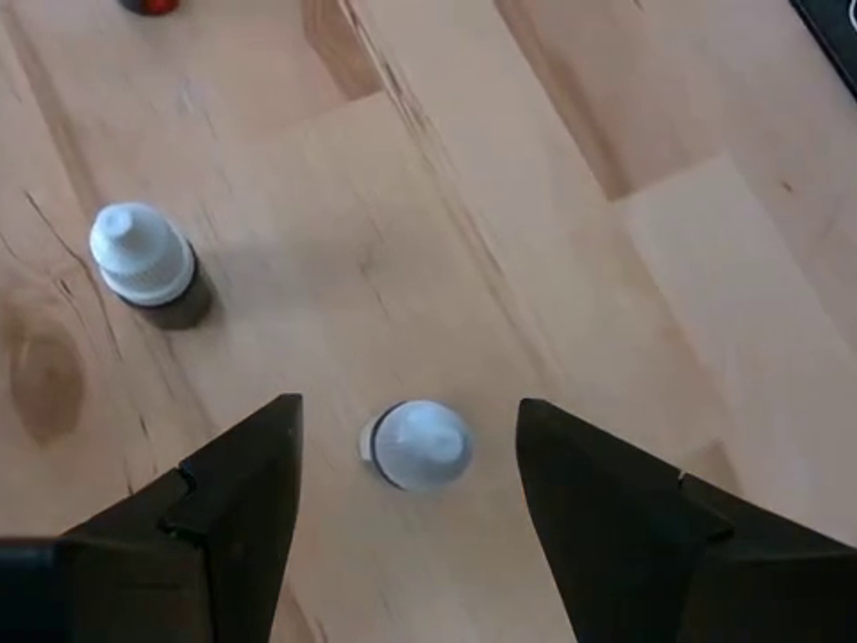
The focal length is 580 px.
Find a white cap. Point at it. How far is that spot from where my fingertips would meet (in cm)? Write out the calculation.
Where the fingertips would meet: at (422, 427), depth ~ 11.0 cm
White cap: at (140, 249), depth ~ 10.4 cm
Ahead = object depth - fingertip depth = 10.4 - 11.0 = -0.6 cm
Right of the fingertips ~ -5.1 cm
Down from the fingertips ~ -3.3 cm
Straight-line distance = sqrt(ahead**2 + right**2 + down**2) = sqrt((-0.6)**2 + (-5.1)**2 + (-3.3)**2) = 6.1 cm
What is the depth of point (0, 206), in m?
0.146
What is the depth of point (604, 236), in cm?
16.4
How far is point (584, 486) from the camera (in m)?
0.081
